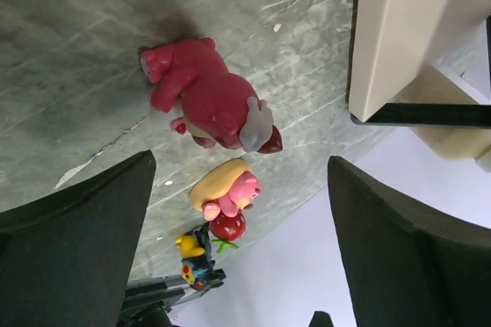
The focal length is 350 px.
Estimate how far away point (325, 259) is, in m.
0.725
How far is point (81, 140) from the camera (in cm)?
16.9
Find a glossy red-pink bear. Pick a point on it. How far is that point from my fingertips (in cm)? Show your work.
Where the fingertips would meet: pixel (238, 159), depth ~ 14.9 cm
Glossy red-pink bear: pixel (215, 105), depth ~ 13.7 cm
Ahead = object depth - fingertip depth = 13.7 - 14.9 = -1.2 cm
Right of the fingertips ~ -0.9 cm
Down from the fingertips ~ -2.3 cm
Distance = sqrt(ahead**2 + right**2 + down**2) = sqrt((-1.2)**2 + (-0.9)**2 + (-2.3)**2) = 2.7 cm
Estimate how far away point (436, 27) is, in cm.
29.6
